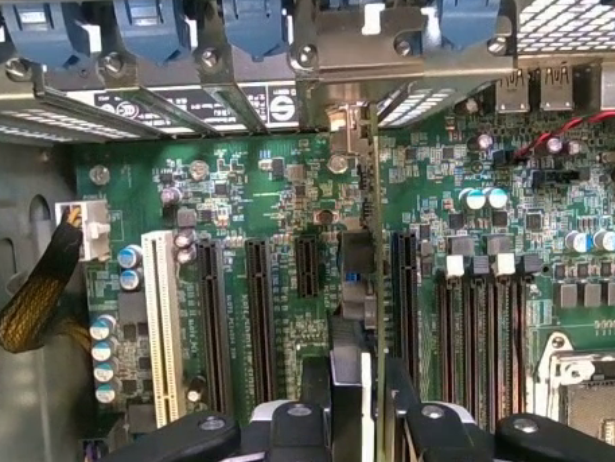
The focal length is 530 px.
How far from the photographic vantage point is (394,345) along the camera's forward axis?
0.228m

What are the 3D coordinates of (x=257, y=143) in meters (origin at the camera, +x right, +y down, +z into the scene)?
(-0.021, -0.037, 0.224)

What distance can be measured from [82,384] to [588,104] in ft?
0.789

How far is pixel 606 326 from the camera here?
9.03 inches

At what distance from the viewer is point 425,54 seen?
0.112 m

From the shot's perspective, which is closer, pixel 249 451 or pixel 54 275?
pixel 249 451

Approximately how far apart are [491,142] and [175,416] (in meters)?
0.175

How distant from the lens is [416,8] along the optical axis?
0.108 metres

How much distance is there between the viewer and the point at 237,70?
113 mm

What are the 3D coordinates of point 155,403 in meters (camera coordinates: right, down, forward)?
(-0.066, 0.075, 0.228)

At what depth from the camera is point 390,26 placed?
0.110m

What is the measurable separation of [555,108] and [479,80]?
4.13 inches

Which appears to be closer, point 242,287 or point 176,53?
point 176,53

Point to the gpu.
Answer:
(353,298)

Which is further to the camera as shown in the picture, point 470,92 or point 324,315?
point 324,315

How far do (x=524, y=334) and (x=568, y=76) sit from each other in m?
0.108

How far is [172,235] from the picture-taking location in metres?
0.223

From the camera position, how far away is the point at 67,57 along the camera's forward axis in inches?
4.07

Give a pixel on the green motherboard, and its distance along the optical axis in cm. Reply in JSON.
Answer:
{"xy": [273, 190], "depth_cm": 22.5}
